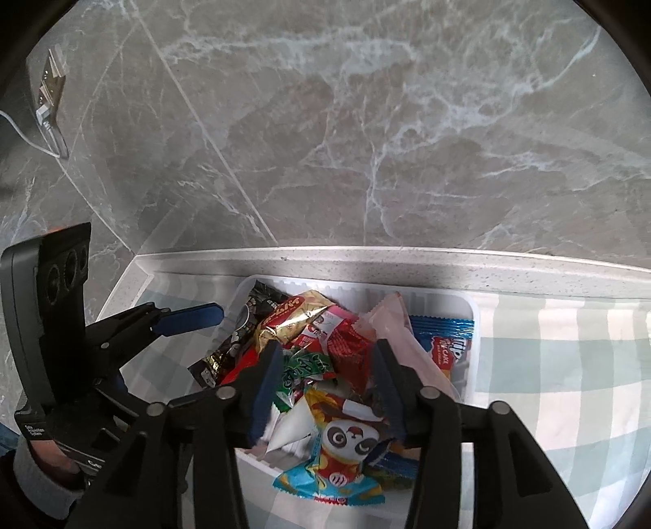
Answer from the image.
How far into the scene is the pink wrapper at x=401, y=338, counting from the camera? (in cm) Leave out the unit. 16.7
How far into the scene is the blue panda packet at x=338, y=456, counting from the camera? (in cm) Leave out the unit. 12.6
How far into the scene is the spot at x=132, y=226, counting from the camera? (in cm) Leave out the unit. 36.9
How far into the scene is the spot at x=286, y=276, counting from the camera? (in cm) Leave out the unit. 29.9
How far into the scene is the spot at x=365, y=430, counting from the camera? (in cm) Leave out the unit. 13.9
How far into the scene is the spot at x=339, y=207, counting from the camera? (in cm) Leave out the unit. 20.9
Which lies at the greater depth: the spot at x=292, y=252 or the spot at x=428, y=367? spot at x=292, y=252
Looking at this photo, what's the depth of the spot at x=303, y=114? (in cm) Leave out the unit. 14.4
